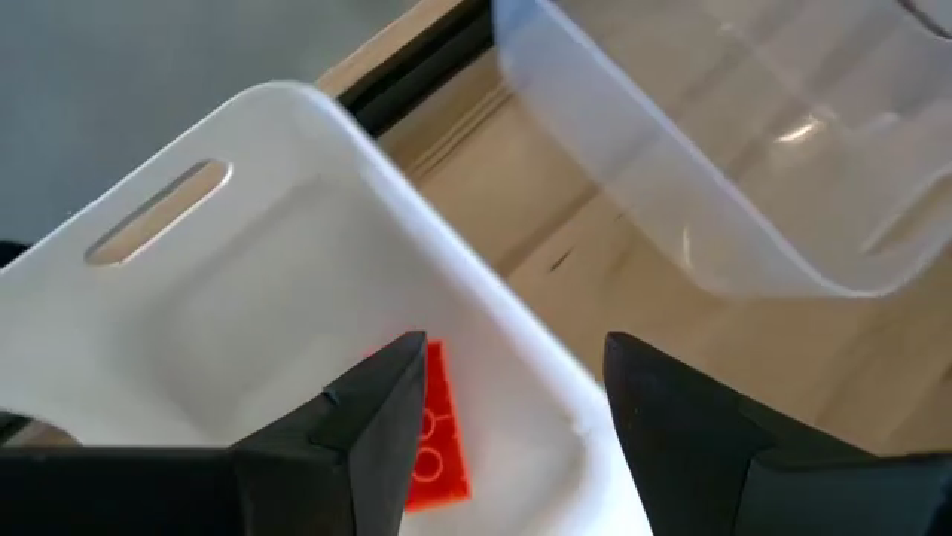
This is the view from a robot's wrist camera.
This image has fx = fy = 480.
approach-axis distance from the gripper tips to the orange block ... 5.6 cm
L/R of the orange block w.r.t. gripper ... left
Vertical fingertip aim correction toward the orange block (wrist cam) ... down
